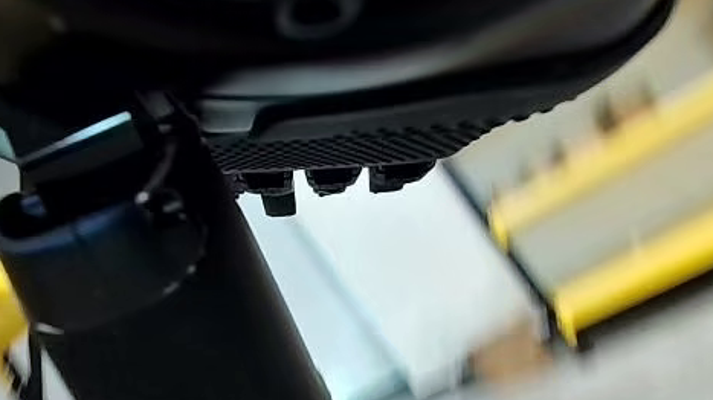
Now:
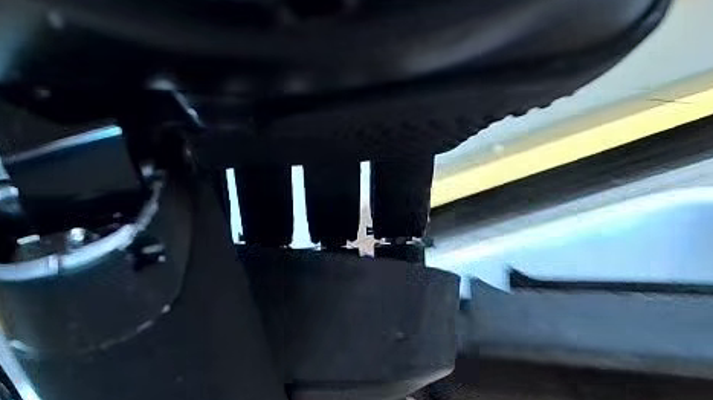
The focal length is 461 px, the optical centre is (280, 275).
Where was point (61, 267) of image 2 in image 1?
moved
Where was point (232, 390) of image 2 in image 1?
moved
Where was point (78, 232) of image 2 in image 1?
moved
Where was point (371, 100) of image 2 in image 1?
on the gripper
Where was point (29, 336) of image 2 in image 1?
on the gripper
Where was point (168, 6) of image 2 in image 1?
on the gripper
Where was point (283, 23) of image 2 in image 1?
on the gripper
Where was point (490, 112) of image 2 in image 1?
on the gripper
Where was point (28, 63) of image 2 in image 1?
on the gripper
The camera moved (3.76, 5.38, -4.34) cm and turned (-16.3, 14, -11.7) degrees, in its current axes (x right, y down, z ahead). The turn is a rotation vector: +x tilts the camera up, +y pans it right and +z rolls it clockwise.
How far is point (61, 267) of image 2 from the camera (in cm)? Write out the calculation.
In image 1: it moved, so can't triangulate
Depth by eye ≈ 6.6 cm
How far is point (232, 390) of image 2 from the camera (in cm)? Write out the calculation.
In image 1: it moved, so can't triangulate
Depth by eye ≈ 8.6 cm
